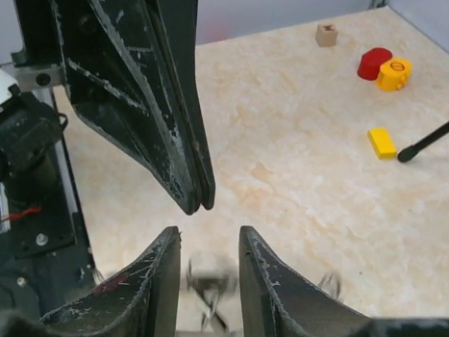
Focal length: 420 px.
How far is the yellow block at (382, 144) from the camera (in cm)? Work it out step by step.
Actual size ≈ 5.0 cm
Edge pixels: (375, 129), (389, 158)
Size in pixels = sqrt((389 - 375)^2 + (158 - 129)^2) = 32 px
Distance from the camera = focal length * actual size / size in pixels = 420 * 5.0 / 32 = 65.6 cm
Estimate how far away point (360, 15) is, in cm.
86.0
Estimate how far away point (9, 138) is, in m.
0.424
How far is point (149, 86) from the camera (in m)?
0.134
